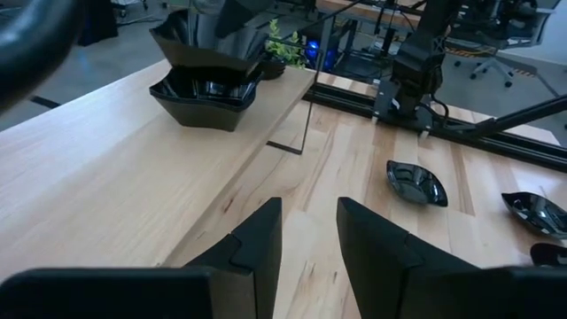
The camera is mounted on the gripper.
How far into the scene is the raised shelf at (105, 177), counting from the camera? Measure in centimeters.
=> 21 centimeters
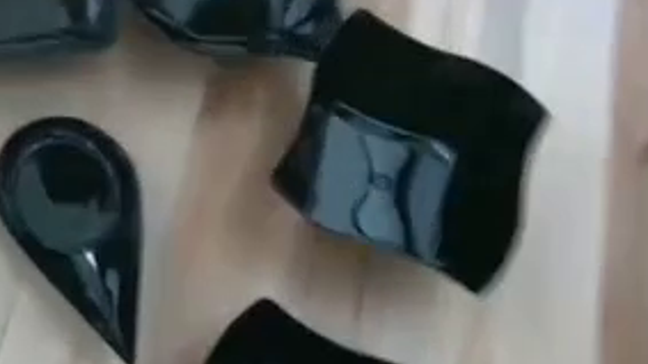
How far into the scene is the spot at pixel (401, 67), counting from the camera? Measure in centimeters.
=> 28 centimeters
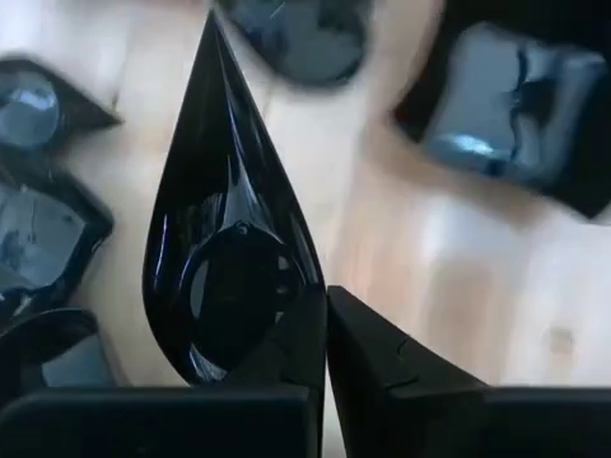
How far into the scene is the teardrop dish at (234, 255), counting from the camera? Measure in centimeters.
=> 10 centimeters
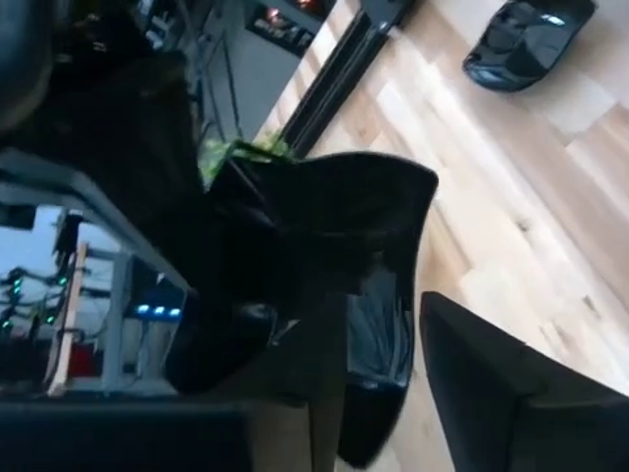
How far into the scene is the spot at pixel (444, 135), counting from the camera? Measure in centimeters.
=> 41 centimeters
